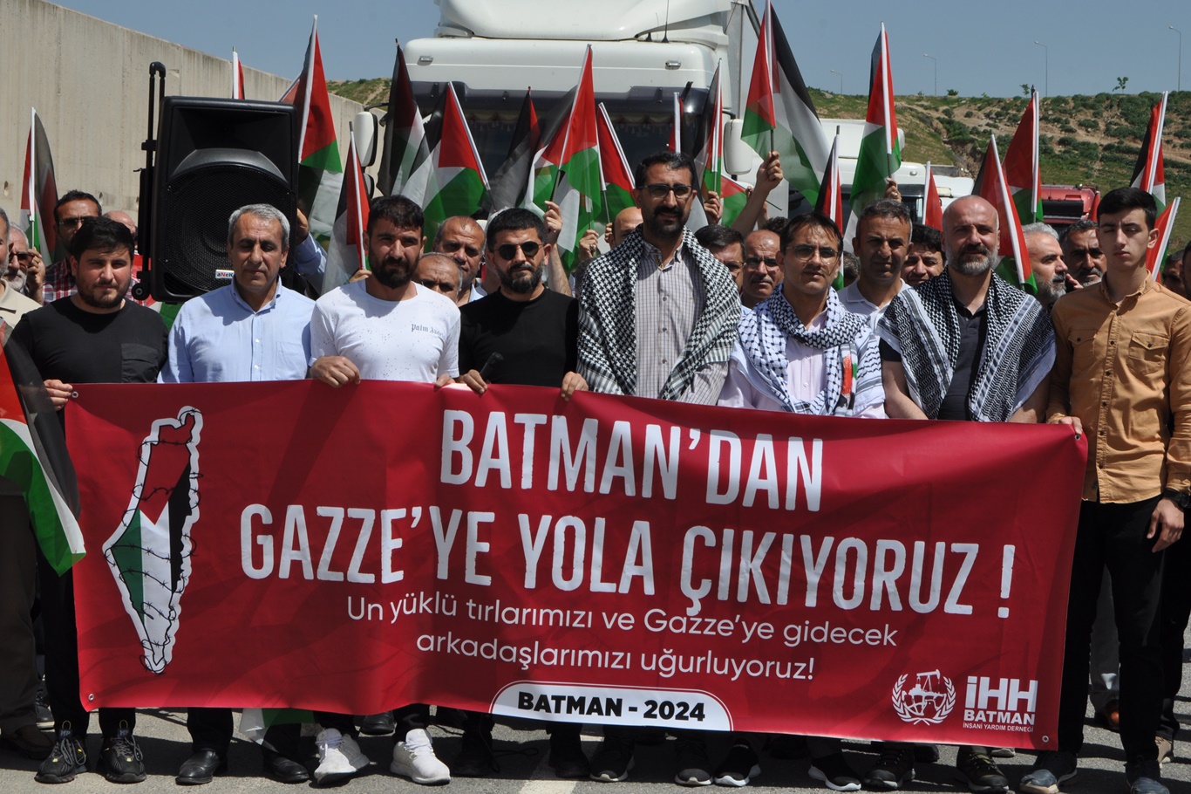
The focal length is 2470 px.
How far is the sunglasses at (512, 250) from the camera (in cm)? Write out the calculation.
Endpoints: (496, 250), (540, 246)
Actual span ≈ 13.3 cm
Span in the image = √((540 − 496)² + (250 − 246)²) = 44 px
Depth = focal length × actual span ÷ span in the image = 2470 × 13.3 ÷ 44 = 746.6 cm
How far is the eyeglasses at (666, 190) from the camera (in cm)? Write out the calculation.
Endpoints: (646, 190), (691, 190)
Actual span ≈ 13.5 cm
Span in the image = 691 − 646 = 45 px
Depth = focal length × actual span ÷ span in the image = 2470 × 13.5 ÷ 45 = 741.0 cm
